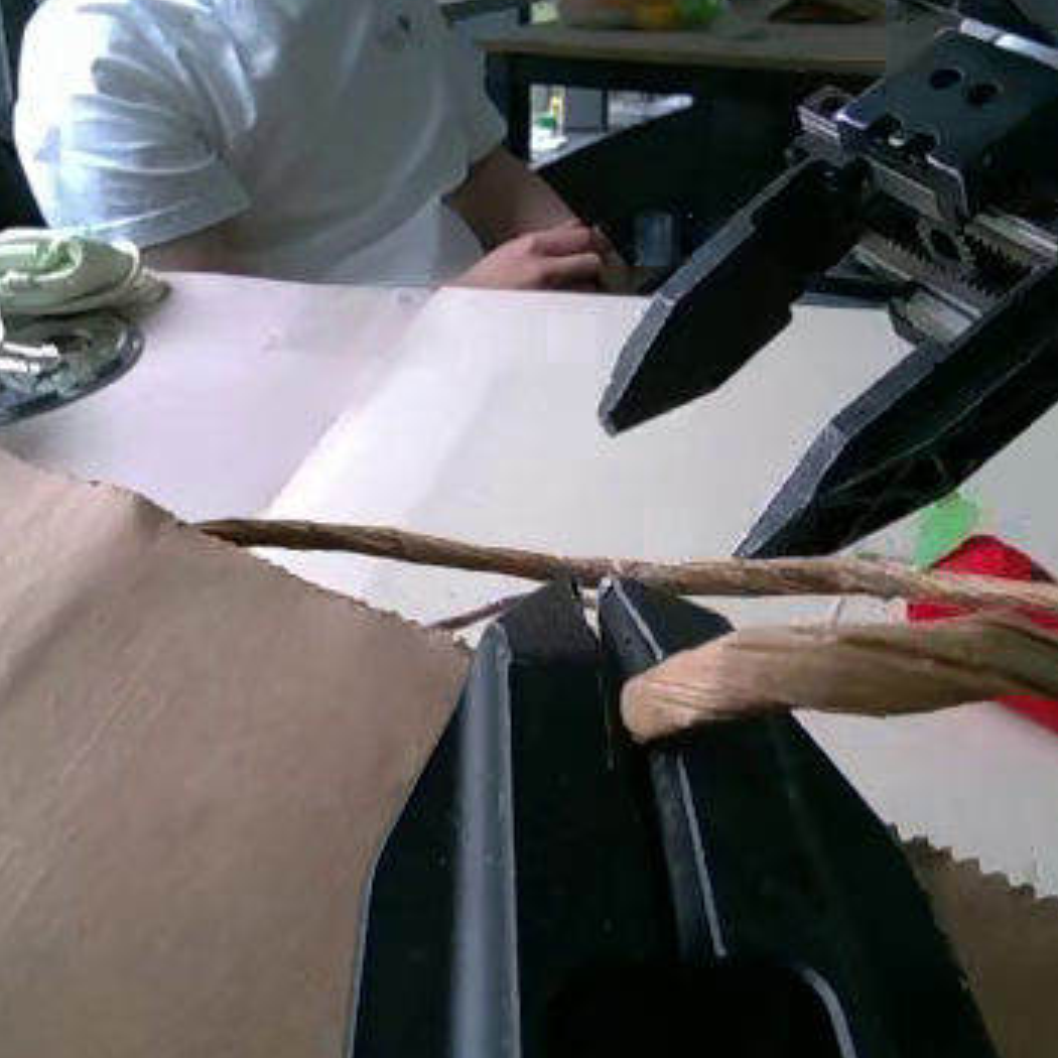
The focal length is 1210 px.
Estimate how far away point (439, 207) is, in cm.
96.2
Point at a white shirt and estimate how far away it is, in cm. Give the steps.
Pixel: (267, 89)
Endpoints: (26, 54), (502, 123)
Apparent size = sqrt((502 - 26)^2 + (123 - 54)^2) = 481 px
Physical size ≈ 36.9 cm
Depth = focal length * physical size / apparent size = 1210 * 36.9 / 481 = 92.8 cm
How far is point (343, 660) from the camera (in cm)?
11.3
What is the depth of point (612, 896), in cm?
6.2
